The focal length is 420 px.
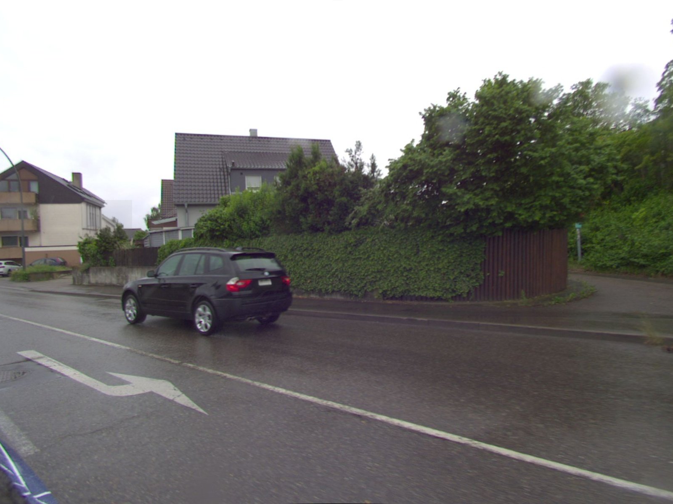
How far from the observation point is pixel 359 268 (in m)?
11.4

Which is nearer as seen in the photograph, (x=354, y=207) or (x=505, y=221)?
(x=505, y=221)

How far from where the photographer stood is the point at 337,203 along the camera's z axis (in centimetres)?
1165

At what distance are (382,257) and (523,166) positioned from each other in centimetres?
397

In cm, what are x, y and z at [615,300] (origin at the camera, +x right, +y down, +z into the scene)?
(640, 109, 956)

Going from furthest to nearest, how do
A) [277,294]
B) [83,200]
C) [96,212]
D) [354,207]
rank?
[96,212]
[83,200]
[354,207]
[277,294]

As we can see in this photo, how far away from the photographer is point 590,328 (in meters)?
6.94

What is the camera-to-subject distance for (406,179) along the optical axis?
10251 millimetres

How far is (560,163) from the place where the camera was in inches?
357

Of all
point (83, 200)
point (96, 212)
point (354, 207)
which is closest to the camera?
point (354, 207)

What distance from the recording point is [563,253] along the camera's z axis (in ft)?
35.3

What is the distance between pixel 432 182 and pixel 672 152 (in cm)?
1153

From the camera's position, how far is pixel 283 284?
7.48 meters

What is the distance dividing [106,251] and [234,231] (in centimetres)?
1006

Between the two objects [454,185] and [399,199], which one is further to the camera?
[399,199]

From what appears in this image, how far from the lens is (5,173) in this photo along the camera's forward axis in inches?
1680

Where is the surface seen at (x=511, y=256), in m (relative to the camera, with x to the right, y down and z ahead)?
(4.26, 0.11, 10.15)

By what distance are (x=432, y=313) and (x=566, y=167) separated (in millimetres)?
4476

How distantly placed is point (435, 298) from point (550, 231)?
327 cm

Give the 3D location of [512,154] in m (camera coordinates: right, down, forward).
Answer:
(4.03, -2.17, 9.51)

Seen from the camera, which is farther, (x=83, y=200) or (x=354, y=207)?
(x=83, y=200)

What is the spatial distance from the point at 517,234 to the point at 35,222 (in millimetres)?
47477

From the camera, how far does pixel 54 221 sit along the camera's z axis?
43767 mm
